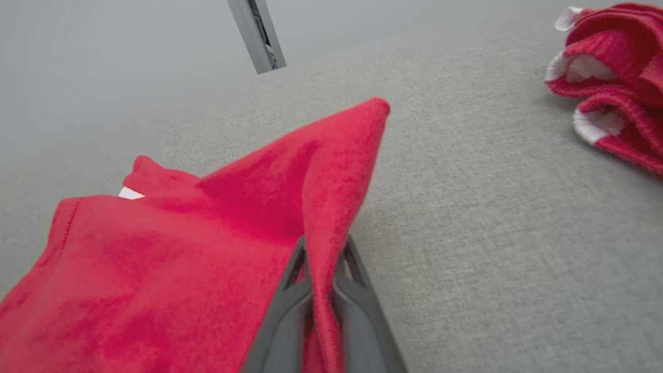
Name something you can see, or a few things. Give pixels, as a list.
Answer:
- red cloth (221, 246)

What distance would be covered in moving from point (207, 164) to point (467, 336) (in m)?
0.206

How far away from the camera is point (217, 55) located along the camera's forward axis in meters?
0.643

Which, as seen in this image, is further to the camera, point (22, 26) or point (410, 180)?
point (22, 26)

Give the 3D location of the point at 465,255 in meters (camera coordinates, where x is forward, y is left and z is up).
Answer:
(0.142, -0.062, -0.032)

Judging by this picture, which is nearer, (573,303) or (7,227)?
(573,303)

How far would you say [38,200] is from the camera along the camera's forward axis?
276 millimetres

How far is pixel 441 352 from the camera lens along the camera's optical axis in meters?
0.116

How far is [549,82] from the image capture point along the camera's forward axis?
19.7 centimetres

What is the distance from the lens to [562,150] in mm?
176

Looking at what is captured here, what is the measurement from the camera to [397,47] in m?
0.337

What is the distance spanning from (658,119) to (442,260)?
13.0 centimetres

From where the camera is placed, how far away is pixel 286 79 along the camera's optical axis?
33.7cm

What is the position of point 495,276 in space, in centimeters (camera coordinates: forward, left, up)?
(13.2, -7.1, -3.9)

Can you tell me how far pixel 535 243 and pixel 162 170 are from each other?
236mm

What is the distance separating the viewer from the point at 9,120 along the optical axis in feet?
2.198

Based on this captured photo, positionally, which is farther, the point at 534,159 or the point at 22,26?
the point at 22,26

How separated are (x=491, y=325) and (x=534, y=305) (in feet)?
0.065
